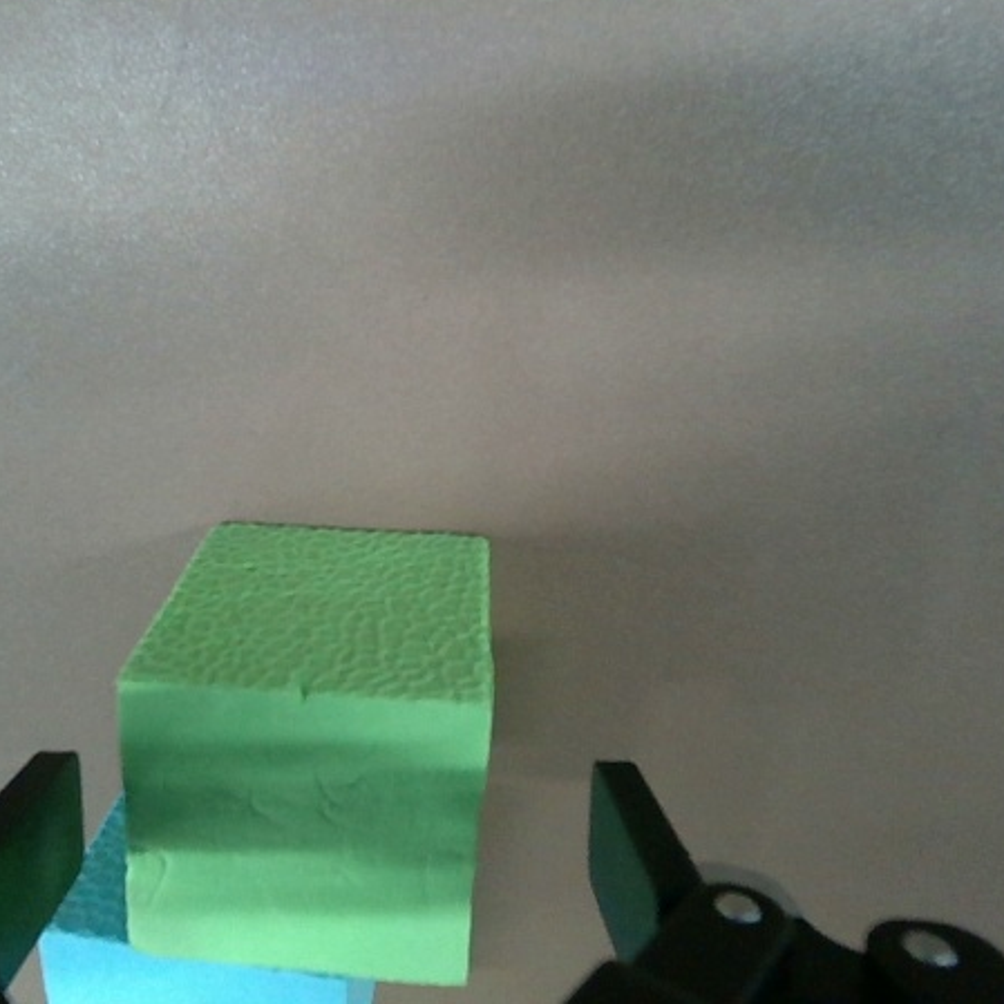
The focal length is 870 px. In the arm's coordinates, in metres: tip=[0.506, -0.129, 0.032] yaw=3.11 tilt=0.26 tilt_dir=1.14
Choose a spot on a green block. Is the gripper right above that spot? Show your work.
Green block: pixel (307, 770)
Going straight down, the gripper lands at: (337, 804)
Offset right in the image ≈ 0.000 m
Offset up in the image ≈ 0.023 m
Image right, in the arm's axes = (cos(yaw), sin(yaw)) = (cos(3.11), sin(3.11)) = (-1.000, 0.032)
Image up, in the arm's axes = (-sin(yaw), cos(yaw)) = (-0.032, -1.000)
Move = offset right × image right + offset up × image up = 0.000 × (-1.000, 0.032) + 0.023 × (-0.032, -1.000) = (-0.001, -0.023) m
Goal = tip + move = (0.506, -0.129) + (-0.001, -0.023) = (0.505, -0.152) m
Distance to move = √((-0.001)² + (-0.023)²) = 0.023 m
Lined up (within 0.02 m)? 0.023 ≥ 0.02, so no
